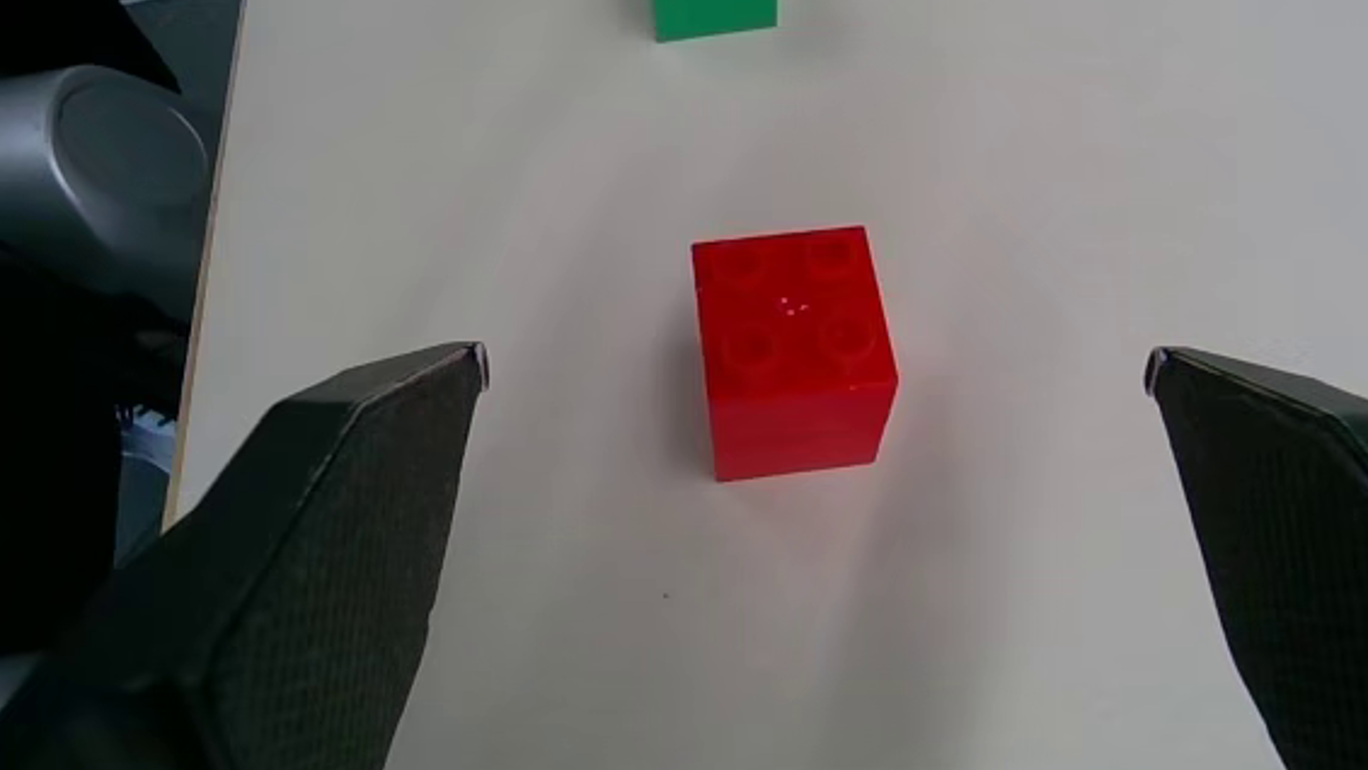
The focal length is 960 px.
Query: please estimate depth for the red cube
Answer in a sentence.
Result: From where the picture was taken, the red cube is about 156 millimetres away.
Query: Actual length of the red cube, please. Answer in a sentence.
Result: Lengthwise, the red cube comes in at around 42 millimetres.
Query: narrower than 40 millimetres, the red cube?
Result: yep
